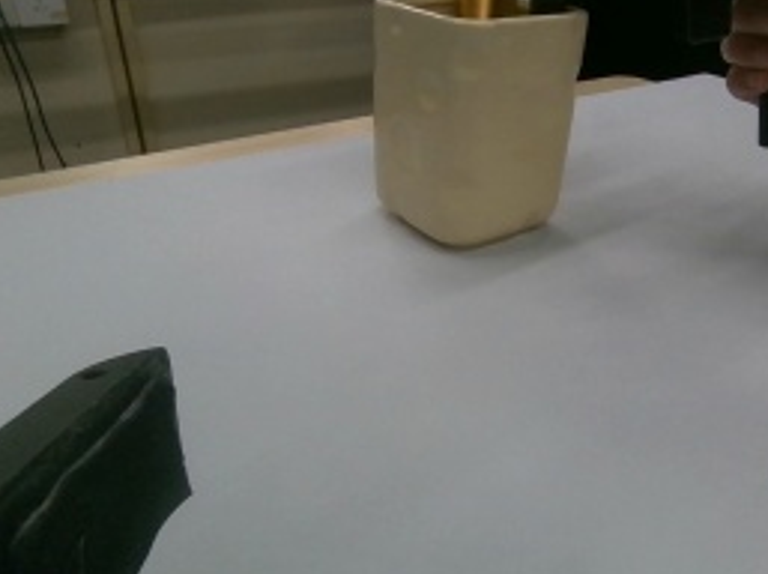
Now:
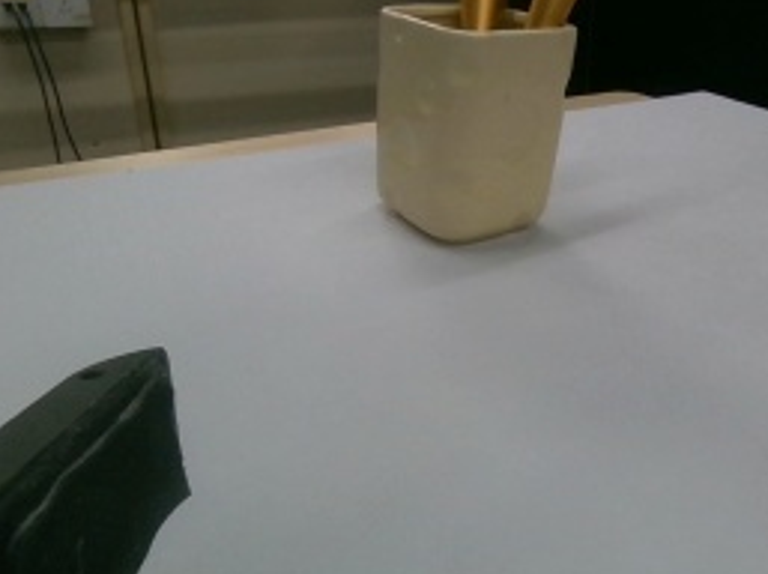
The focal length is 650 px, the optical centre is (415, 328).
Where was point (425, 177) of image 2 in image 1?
[428, 179]
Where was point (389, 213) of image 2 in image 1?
[391, 217]
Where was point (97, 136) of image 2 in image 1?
[79, 137]
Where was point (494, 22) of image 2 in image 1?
[496, 9]
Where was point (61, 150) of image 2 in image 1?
[43, 155]
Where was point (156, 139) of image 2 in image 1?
[141, 139]
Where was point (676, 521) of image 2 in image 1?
[728, 559]
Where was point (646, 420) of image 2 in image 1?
[683, 440]
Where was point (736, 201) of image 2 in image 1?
[751, 190]
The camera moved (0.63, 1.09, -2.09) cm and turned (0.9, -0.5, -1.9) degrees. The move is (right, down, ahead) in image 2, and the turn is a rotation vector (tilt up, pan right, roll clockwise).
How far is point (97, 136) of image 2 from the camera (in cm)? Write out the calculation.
Match in image 1: (79, 137)
Lens distortion: small
Without the rotation = (79, 137) rotated by (-0.9, 0.5, 1.9) degrees = (94, 138)
Disparity in x = 94 - 97 = -3 px, too small to triangulate
Depth ≈ 136.5 cm
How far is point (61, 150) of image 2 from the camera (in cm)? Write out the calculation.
Match in image 1: (43, 155)
Lens distortion: small
Without the rotation = (43, 155) rotated by (-0.9, 0.5, 1.9) degrees = (58, 155)
Disparity in y = 155 - 150 = 5 px, too small to triangulate
Depth ≈ 133.3 cm
